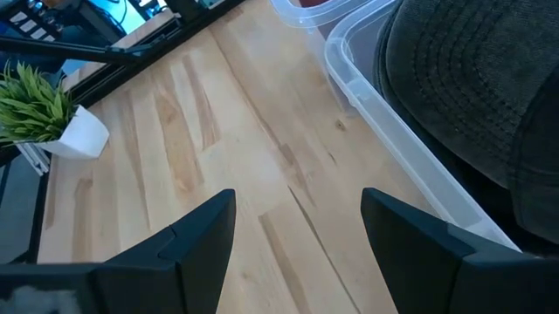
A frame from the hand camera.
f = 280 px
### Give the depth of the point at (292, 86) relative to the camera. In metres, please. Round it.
0.38 m

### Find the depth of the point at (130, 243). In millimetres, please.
351 mm

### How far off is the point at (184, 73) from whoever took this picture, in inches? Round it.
20 in

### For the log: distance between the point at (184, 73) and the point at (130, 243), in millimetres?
293 mm

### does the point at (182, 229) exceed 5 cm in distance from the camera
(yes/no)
yes

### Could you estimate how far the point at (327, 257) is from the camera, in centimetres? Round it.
25 cm

